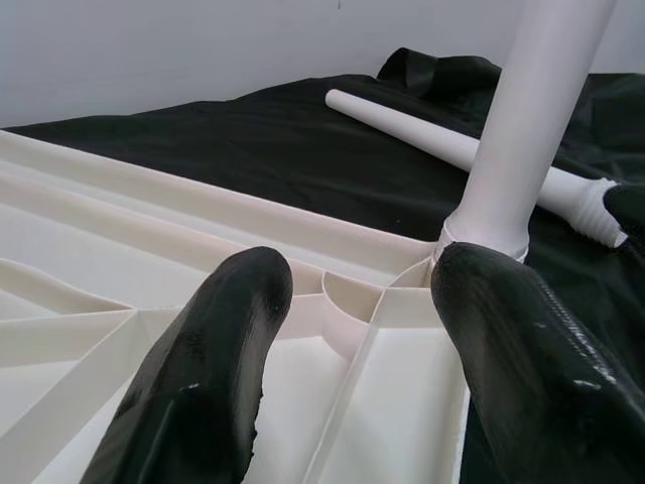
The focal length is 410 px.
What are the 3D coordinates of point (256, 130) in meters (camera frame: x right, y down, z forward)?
(-0.081, -0.120, 0.460)

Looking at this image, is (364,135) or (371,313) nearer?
(371,313)

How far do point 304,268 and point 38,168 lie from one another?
0.828 ft

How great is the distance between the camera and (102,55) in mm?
419

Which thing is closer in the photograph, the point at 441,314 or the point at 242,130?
the point at 441,314

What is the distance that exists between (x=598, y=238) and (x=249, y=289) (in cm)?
33.8

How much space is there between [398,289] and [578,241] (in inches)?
8.25

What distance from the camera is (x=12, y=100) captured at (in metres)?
0.395

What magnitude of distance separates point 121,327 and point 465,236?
0.191 m

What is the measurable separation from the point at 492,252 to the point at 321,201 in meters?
0.269

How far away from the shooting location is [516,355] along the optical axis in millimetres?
63

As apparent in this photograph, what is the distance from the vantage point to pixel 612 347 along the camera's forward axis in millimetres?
251

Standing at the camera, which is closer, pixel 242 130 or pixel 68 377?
pixel 68 377

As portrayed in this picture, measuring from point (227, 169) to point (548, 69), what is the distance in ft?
0.895

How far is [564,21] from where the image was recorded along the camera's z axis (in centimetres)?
18.4

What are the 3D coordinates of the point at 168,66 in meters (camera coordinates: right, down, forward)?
(-0.181, -0.193, 0.459)

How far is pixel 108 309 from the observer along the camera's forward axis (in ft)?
0.695

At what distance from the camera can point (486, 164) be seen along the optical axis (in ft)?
0.754

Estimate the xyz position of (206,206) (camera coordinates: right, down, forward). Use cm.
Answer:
(-8.5, -2.2, 28.3)

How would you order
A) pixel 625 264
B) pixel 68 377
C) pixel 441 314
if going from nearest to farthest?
pixel 441 314 < pixel 68 377 < pixel 625 264

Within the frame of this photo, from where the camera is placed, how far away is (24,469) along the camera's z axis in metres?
0.147

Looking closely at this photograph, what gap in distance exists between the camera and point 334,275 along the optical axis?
0.741 feet

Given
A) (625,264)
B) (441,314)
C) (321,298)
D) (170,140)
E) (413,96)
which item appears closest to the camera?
(441,314)
